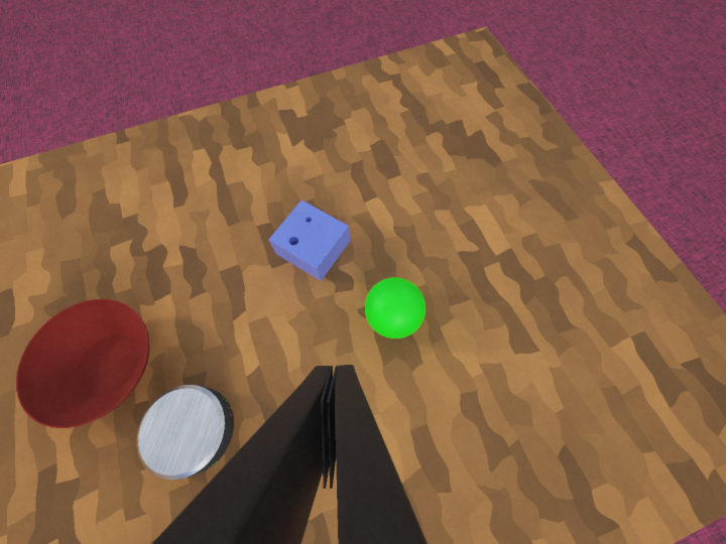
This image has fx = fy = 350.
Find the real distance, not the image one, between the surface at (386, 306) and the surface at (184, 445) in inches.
9.3
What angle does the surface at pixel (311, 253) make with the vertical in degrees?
90
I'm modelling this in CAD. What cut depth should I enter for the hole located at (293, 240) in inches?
0.4
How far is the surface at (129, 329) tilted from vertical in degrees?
48
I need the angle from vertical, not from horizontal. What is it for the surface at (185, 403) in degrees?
90
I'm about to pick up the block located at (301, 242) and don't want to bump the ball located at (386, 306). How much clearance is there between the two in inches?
2.6
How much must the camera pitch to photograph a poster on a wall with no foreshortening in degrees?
67
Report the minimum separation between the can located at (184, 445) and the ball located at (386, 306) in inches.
6.7
